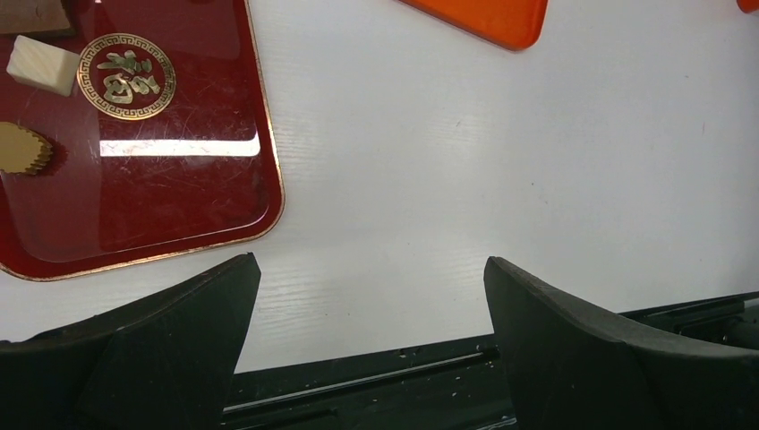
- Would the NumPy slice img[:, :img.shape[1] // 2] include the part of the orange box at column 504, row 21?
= no
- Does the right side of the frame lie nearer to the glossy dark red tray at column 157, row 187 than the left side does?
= no
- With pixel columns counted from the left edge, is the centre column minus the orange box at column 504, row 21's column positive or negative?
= negative
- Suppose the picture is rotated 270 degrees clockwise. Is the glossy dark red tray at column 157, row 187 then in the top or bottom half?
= bottom
